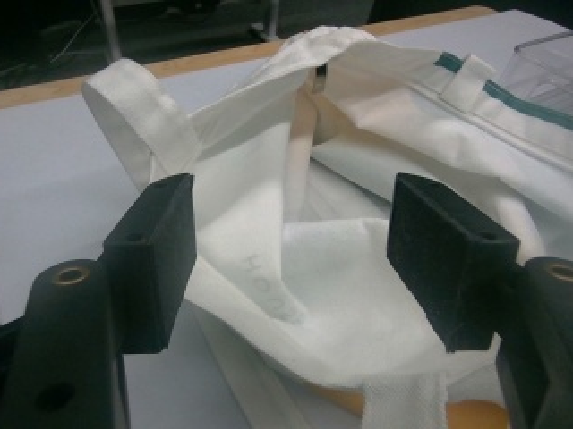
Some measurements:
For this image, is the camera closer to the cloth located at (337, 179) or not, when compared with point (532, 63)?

yes

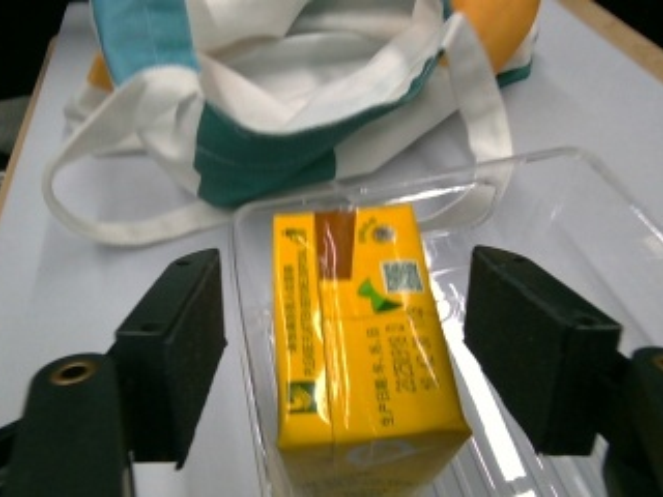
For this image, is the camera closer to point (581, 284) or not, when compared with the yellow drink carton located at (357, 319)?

no

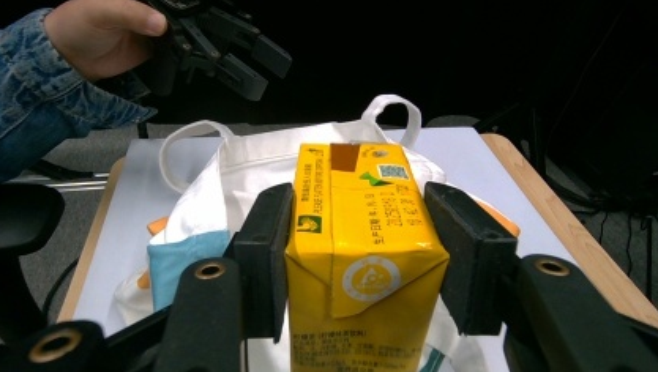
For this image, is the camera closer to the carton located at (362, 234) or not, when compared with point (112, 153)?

yes

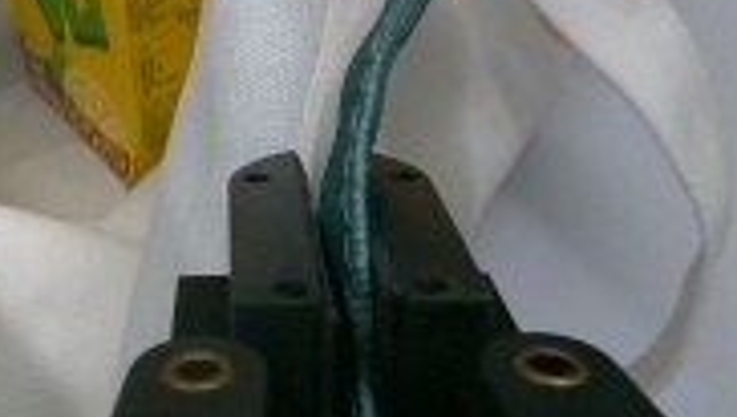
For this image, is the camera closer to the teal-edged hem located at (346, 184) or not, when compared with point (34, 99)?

yes

